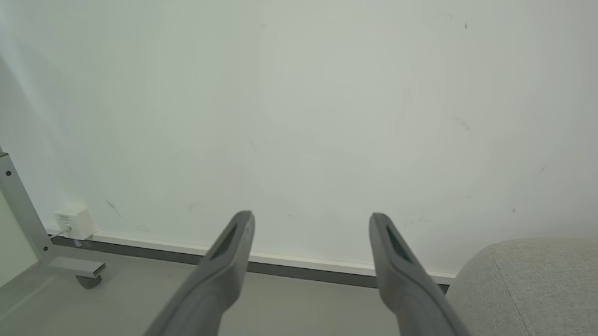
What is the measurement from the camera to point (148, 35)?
0.64 meters

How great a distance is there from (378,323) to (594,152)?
0.54 metres

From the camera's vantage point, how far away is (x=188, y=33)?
61.8 centimetres

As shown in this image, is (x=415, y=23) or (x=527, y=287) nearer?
(x=527, y=287)

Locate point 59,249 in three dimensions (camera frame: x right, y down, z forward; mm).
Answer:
(-741, 251, 899)

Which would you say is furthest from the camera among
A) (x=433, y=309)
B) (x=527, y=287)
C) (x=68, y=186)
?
(x=68, y=186)

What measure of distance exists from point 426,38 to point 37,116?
959mm

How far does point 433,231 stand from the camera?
0.62 meters

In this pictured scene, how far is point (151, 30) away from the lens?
63.6cm

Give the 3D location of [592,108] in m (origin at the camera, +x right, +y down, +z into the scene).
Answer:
(0.496, -0.104, 0.466)

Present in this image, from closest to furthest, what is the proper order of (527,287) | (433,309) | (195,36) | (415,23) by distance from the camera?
(433,309), (527,287), (415,23), (195,36)

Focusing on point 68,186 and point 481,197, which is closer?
point 481,197

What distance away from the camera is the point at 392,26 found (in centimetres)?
51.5

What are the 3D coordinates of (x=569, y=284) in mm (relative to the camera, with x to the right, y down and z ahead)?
(274, 117, 262)

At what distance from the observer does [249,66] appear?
1.991 ft

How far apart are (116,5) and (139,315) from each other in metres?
0.69

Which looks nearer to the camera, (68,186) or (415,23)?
(415,23)

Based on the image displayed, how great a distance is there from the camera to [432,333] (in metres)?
0.06

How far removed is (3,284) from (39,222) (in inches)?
6.47

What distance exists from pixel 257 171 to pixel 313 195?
14.0cm

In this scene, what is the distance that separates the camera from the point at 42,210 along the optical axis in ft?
3.11

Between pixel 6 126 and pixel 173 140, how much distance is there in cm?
54.9

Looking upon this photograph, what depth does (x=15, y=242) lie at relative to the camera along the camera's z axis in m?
0.73
